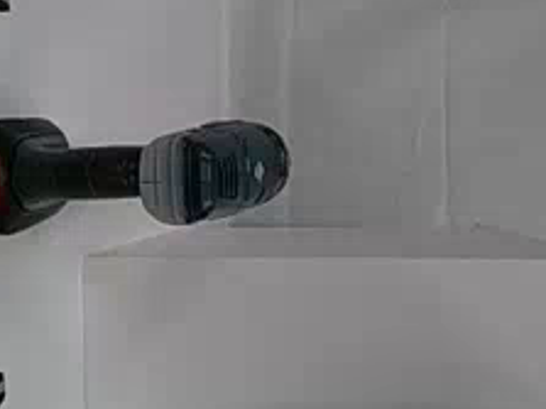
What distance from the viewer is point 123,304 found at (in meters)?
0.426

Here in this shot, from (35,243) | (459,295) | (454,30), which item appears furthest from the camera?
(454,30)

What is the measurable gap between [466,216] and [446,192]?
5.6 centimetres

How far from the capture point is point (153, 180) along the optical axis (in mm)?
240

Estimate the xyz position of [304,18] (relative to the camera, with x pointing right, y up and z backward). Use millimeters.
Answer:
(60, 353, -995)

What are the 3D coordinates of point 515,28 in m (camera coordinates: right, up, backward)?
(0.435, 0.317, -0.954)

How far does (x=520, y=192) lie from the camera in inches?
37.66

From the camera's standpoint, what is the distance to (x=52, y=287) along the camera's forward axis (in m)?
0.388

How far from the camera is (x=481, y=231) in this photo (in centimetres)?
59.7

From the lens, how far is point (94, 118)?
0.456 metres

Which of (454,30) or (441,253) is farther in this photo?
(454,30)

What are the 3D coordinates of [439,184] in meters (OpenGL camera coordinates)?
(0.302, 0.036, -0.972)

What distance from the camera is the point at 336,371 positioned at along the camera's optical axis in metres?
0.408

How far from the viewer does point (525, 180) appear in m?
0.955

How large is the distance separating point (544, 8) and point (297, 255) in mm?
805

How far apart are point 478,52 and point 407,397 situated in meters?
0.750

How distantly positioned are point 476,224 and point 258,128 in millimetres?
769

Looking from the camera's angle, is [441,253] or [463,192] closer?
[441,253]

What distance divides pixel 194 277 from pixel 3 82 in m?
0.197

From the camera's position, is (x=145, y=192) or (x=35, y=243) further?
(x=35, y=243)

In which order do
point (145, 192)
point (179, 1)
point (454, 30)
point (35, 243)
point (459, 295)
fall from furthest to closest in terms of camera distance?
point (454, 30) → point (179, 1) → point (459, 295) → point (35, 243) → point (145, 192)

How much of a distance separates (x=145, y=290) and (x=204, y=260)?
0.054 metres

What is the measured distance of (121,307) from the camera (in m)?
0.427
